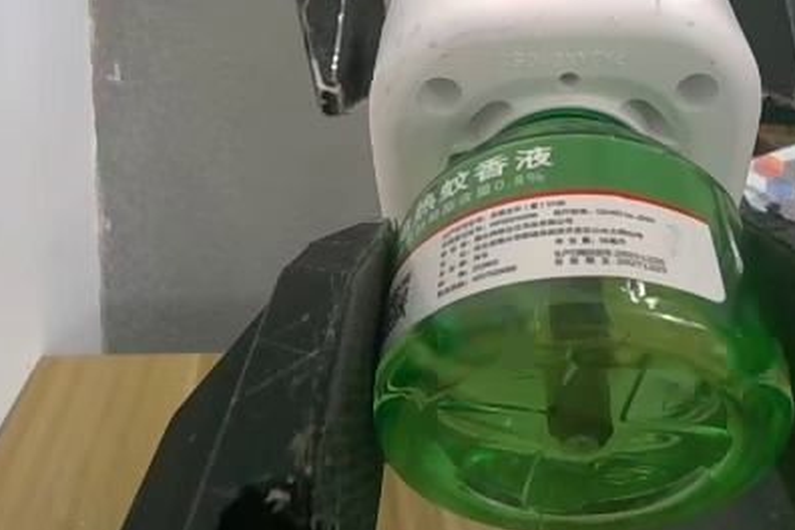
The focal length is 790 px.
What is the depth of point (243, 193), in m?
0.624
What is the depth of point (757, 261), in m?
0.077
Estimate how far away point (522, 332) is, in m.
0.073
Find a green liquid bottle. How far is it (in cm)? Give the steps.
Pixel: (585, 376)
Endpoints: (386, 323), (757, 323)
Size in pixels = 757 - 386 = 371 px
Physical size ≈ 3.4 cm
Distance from the camera = focal length * physical size / size in pixels = 790 * 3.4 / 371 = 7.2 cm
